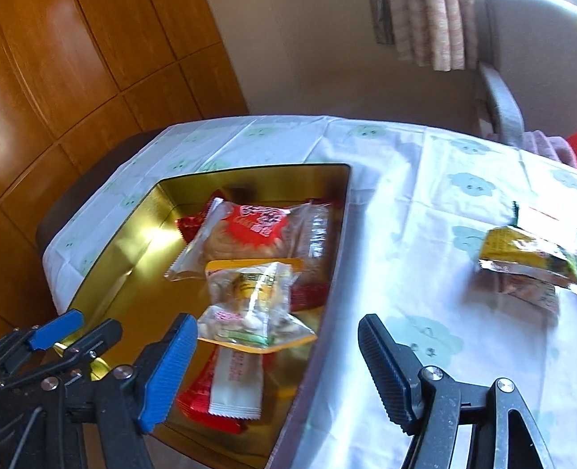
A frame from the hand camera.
(1) How far does pixel (x=320, y=38) lie from the point of view of this shot? Measure in centimeters. A rough figure will do. Format: JSON
Solution: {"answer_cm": 114}
(2) Of the two, pixel (x=118, y=76) and pixel (x=390, y=287), which is closest to the camera? Format: JSON
Solution: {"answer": "pixel (x=390, y=287)"}
(3) Given 200 cm, is pixel (x=94, y=133) nearer the camera than that? Format: JSON
Solution: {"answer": true}
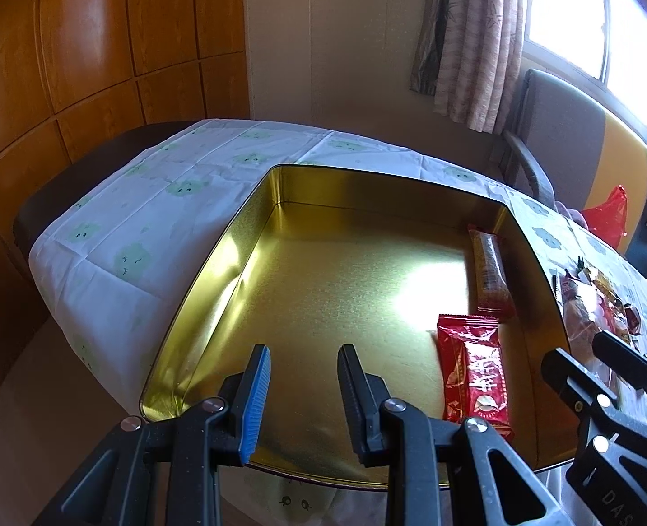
(4) How far does pixel (x=207, y=307) lie from the point of view of this shot? Measure in centimeters. A rough figure will do. Format: JSON
Solution: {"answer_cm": 20}
(5) Of the two, pixel (x=102, y=211) and pixel (x=233, y=100), which is closest to the camera? Format: JSON
Solution: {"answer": "pixel (x=102, y=211)"}
(6) Given 70 cm, is pixel (x=263, y=58) nearer the camera than that? Format: JSON
Solution: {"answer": false}
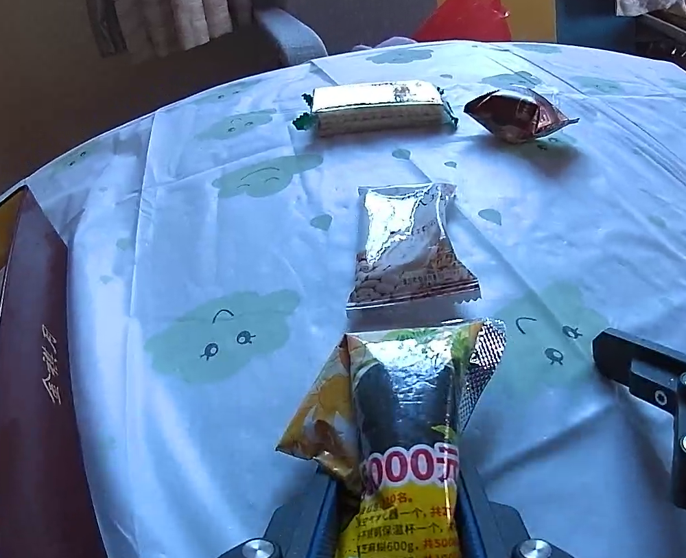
(7) How far does pixel (x=490, y=228) lie from the point of view of this shot? Measure in centimeters. A rough figure will do. Format: JSON
Solution: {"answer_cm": 19}
(8) Of the two, pixel (x=156, y=193) and pixel (x=307, y=548), which is closest to the camera? Format: JSON
Solution: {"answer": "pixel (x=307, y=548)"}
(9) Given 3.2 cm, is pixel (x=261, y=548) nearer the camera than that? Format: JSON
Solution: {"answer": false}
